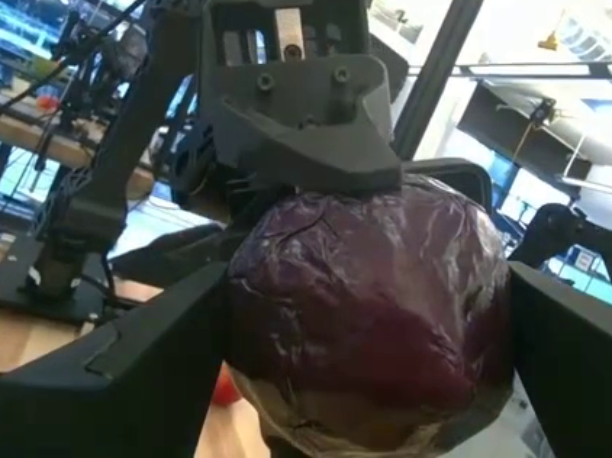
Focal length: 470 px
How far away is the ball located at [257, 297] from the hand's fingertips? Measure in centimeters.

Roughly 3.0 centimeters

